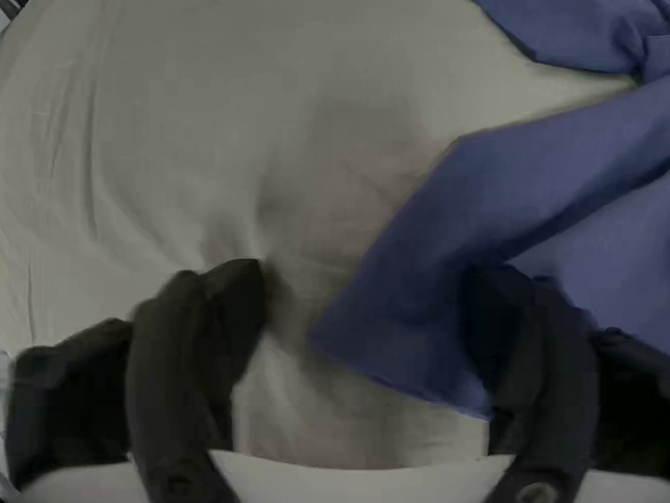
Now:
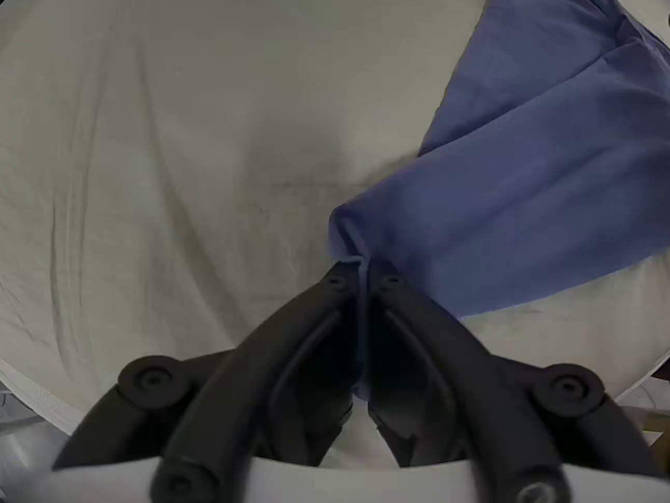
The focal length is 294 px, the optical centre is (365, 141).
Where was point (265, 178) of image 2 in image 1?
[150, 273]
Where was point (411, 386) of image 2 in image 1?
on the gripper
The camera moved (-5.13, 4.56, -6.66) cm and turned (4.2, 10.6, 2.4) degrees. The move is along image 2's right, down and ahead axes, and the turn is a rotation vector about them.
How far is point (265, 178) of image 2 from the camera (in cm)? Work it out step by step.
In image 1: (150, 273)
Lens distortion: too large to triangulate
Depth by eye ≈ 13.5 cm
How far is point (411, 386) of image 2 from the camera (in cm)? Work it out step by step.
In image 1: it moves with the camera, so can't triangulate
Depth by eye ≈ 6.2 cm
